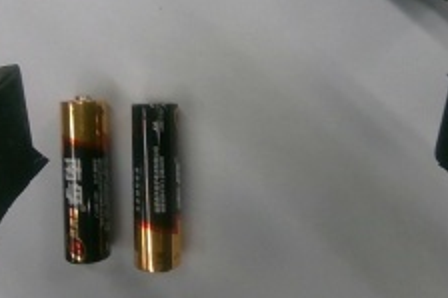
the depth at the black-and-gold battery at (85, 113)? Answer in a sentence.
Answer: The black-and-gold battery at (85, 113) has a depth from the camera of 13.0 centimeters.
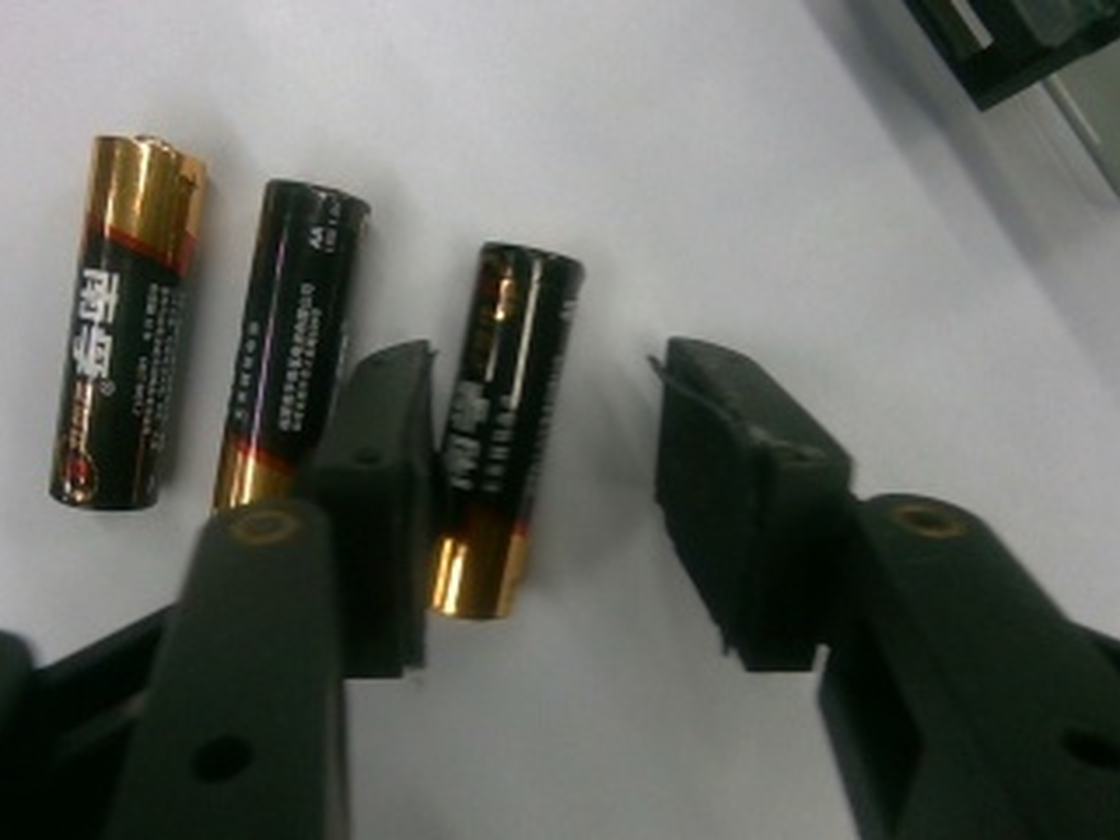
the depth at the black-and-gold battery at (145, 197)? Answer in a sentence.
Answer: The black-and-gold battery at (145, 197) has a depth from the camera of 9.8 centimeters.
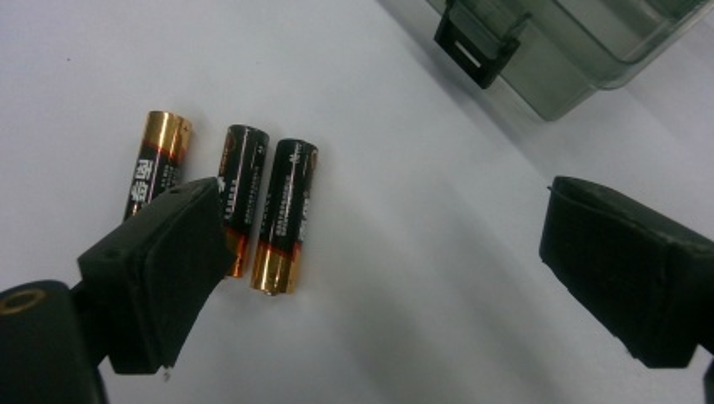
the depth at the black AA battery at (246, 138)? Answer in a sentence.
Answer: The black AA battery at (246, 138) has a depth from the camera of 12.0 centimeters.
